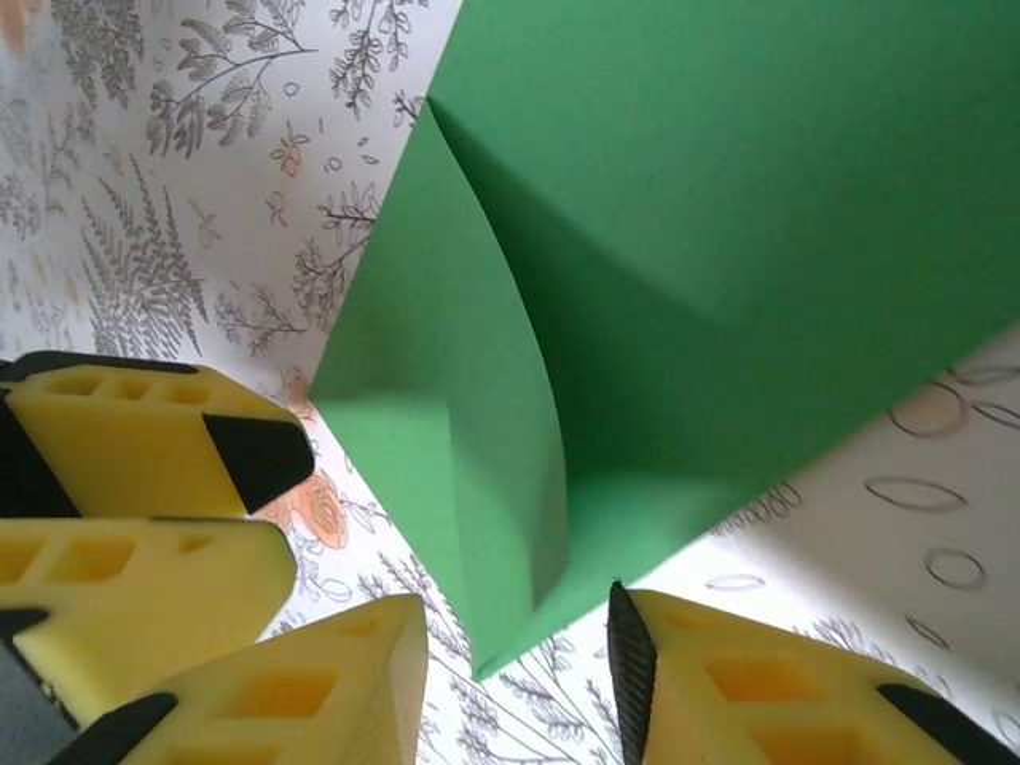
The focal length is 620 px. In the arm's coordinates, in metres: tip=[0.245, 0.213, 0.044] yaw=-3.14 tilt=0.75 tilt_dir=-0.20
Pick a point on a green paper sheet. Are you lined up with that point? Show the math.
Green paper sheet: at (745, 206)
Where the gripper would land if lowered straight down: (639, 531)
Gap right in the image ≈ 0.015 m
Gap up in the image ≈ 0.059 m
Image right, in the arm's axes = (cos(yaw), sin(yaw)) = (cos(-3.14), sin(-3.14)) = (-1.000, -0.002)
Image up, in the arm's axes = (-sin(yaw), cos(yaw)) = (0.002, -1.000)
Move = gap right * image right + gap up * image up = 0.015 * (-1.000, -0.002) + 0.059 * (0.002, -1.000) = (-0.015, -0.059) m
New position = tip + move = (0.245, 0.213) + (-0.015, -0.059) = (0.230, 0.154) m
Length of the move = sqrt((-0.015)^2 + (-0.059)^2) = 0.061 m
Lined up (within 0.02 m)? 0.061 >= 0.02, so no
